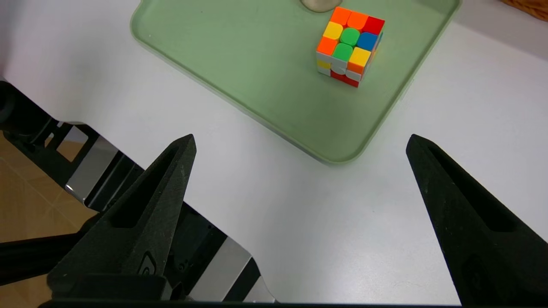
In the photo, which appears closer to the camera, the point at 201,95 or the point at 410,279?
the point at 410,279

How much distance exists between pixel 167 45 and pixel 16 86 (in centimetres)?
27.1

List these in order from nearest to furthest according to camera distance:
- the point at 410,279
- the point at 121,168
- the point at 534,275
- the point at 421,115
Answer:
the point at 534,275 < the point at 410,279 < the point at 421,115 < the point at 121,168

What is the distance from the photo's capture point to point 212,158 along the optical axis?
36.5 cm

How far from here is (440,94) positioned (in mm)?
322

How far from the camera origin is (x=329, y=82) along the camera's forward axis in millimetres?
347

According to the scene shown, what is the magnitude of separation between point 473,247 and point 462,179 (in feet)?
0.08

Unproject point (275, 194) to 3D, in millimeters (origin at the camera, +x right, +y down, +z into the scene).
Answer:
(-1, 48, 343)

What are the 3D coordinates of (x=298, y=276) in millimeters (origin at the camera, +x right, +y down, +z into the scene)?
(26, 143, 326)

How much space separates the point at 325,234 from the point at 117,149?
1.310ft

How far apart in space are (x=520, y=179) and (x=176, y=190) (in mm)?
358

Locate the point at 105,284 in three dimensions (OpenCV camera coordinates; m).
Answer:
(-0.034, 0.026, 0.055)

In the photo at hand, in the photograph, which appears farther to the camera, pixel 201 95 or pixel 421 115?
pixel 201 95

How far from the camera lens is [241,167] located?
0.36 meters

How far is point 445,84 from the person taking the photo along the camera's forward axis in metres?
0.32

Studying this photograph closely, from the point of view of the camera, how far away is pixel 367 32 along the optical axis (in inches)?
11.38

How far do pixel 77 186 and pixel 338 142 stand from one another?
0.48 m

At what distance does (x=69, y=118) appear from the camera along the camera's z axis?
41.7 centimetres

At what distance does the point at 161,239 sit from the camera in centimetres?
8.5

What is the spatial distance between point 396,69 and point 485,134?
12.3 cm

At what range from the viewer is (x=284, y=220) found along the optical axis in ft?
1.11

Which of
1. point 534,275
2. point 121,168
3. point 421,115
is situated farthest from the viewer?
point 121,168

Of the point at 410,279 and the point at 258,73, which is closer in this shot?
the point at 410,279
